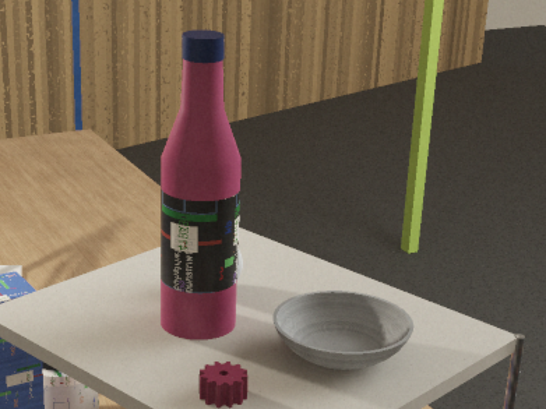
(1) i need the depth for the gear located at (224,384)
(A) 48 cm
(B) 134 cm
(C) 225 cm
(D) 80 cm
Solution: D
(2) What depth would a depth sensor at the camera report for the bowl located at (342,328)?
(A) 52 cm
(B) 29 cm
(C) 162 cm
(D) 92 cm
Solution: D
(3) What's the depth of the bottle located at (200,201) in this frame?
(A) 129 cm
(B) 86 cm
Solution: B
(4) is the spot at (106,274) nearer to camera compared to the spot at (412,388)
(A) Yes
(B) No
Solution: B
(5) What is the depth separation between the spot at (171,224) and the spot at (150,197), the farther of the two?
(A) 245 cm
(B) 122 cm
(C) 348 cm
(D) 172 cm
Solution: B
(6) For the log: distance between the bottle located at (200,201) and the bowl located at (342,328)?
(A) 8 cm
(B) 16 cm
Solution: B
